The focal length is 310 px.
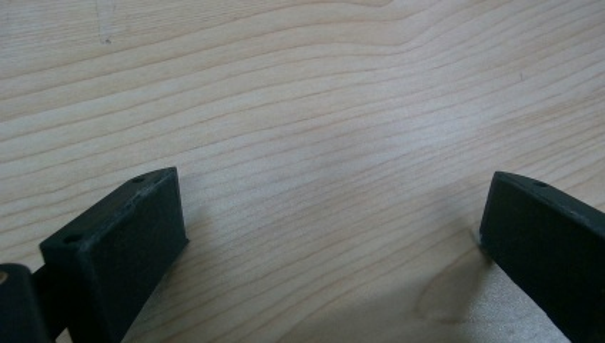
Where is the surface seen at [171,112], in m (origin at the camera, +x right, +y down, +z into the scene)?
(-0.050, -0.023, 0.119)

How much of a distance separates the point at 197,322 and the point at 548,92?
15.4cm

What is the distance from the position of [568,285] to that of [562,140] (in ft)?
0.248

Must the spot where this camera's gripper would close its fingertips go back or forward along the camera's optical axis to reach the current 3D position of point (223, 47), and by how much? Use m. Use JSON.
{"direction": "forward", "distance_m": 0.019}

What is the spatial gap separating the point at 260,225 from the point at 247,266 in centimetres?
1.3

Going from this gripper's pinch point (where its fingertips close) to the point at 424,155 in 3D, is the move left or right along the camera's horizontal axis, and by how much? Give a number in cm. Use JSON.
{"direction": "right", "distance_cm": 3.4}

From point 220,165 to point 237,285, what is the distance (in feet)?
0.135

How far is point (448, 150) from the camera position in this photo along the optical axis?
0.113 meters

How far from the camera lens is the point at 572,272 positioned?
6.2 centimetres

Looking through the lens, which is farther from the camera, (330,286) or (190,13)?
(190,13)

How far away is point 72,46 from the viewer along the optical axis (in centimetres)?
13.2

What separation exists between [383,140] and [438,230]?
0.120 feet

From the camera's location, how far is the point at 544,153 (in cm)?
11.3

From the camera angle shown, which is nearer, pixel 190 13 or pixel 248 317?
pixel 248 317

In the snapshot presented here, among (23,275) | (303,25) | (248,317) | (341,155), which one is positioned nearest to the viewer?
(23,275)

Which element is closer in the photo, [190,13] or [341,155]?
[341,155]

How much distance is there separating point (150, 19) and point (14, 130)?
0.231 feet

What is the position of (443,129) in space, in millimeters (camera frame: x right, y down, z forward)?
(53, -16, 116)

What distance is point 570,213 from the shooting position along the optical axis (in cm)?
6.2

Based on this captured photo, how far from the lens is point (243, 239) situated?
99mm

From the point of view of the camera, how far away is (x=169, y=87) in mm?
124

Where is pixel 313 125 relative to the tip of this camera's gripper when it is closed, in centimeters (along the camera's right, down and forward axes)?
(-0.6, -2.5, 0.3)

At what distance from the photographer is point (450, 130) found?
116 mm

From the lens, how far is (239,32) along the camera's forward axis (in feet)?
0.447

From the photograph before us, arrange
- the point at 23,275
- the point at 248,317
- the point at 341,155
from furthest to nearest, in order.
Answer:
1. the point at 341,155
2. the point at 248,317
3. the point at 23,275

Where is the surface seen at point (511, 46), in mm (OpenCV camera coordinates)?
(91, -55, 134)

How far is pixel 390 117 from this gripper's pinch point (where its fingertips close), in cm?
3.7
